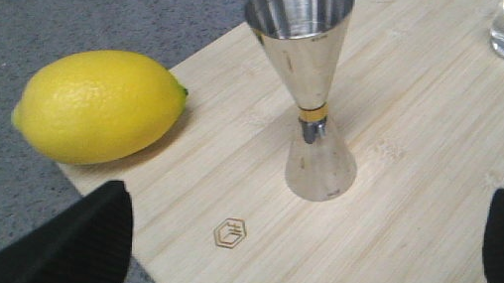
> i need the depth for the small stamped logo
257 millimetres
> How wide must the gripper open to fit around the small stamped logo?
17 millimetres
